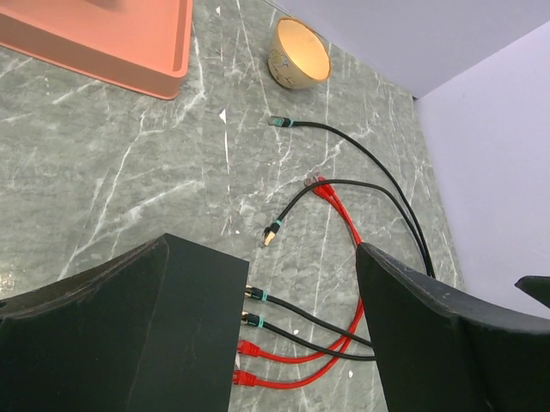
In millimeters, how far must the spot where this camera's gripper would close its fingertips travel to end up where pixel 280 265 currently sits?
288

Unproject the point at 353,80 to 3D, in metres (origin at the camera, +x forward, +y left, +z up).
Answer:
(0.725, -0.173, 0.277)

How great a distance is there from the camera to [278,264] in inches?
16.91

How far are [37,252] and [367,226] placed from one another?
46.8 cm

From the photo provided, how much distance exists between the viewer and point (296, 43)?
1.778 feet

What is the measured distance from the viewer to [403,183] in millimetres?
713

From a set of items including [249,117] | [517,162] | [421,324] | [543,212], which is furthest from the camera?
[517,162]

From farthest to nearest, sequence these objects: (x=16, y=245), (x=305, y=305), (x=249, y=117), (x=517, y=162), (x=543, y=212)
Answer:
(x=517, y=162)
(x=543, y=212)
(x=249, y=117)
(x=305, y=305)
(x=16, y=245)

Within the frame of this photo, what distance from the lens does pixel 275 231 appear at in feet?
1.407

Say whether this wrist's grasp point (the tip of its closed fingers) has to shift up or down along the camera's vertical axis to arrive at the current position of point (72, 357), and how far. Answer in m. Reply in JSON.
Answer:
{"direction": "down", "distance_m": 0.019}

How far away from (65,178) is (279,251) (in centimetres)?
25.2

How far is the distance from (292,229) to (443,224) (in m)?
0.472

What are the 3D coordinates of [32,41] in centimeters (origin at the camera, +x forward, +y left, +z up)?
(31.2, 22.6, 15.6)

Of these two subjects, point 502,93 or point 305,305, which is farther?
point 502,93

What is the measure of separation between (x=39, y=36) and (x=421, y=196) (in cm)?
71.1

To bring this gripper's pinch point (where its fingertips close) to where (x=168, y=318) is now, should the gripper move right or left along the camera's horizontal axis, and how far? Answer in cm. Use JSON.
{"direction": "left", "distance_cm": 8.8}

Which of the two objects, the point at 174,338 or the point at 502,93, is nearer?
the point at 174,338

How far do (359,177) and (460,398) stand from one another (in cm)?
56.6

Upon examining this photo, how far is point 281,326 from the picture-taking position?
1.318ft

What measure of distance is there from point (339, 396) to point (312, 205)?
0.258m

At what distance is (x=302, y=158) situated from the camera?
0.530 metres

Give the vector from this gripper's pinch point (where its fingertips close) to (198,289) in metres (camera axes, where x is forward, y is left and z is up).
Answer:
(0.177, 0.067, -0.061)

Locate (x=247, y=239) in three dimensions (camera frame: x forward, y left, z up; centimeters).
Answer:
(41.3, 3.3, -3.8)

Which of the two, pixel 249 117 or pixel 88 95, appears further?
pixel 249 117

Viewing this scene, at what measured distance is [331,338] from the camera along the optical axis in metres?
0.444

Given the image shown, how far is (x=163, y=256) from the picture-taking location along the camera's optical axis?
0.489 feet

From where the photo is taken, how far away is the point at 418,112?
93.0cm
